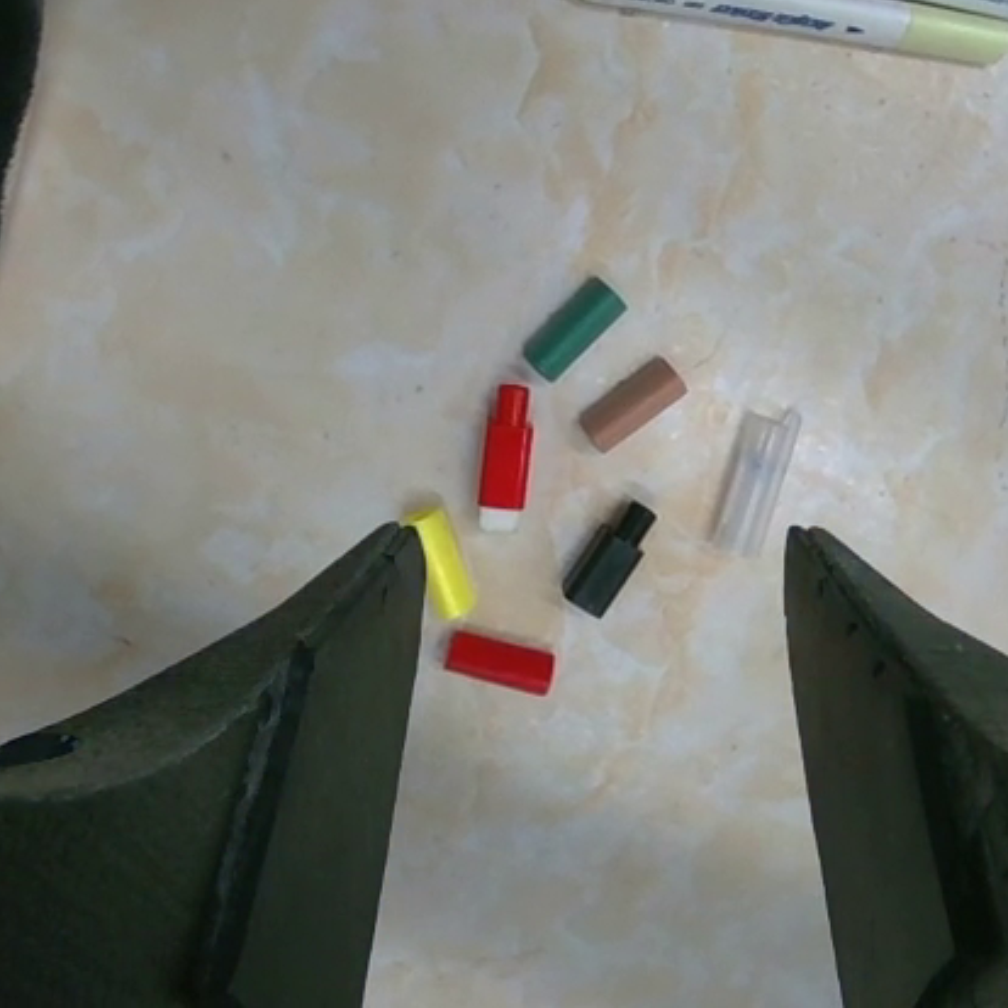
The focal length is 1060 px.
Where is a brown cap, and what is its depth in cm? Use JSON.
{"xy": [631, 405], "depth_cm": 29.2}
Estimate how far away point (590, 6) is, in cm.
28.4
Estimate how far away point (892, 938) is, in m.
0.091
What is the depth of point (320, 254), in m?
0.286
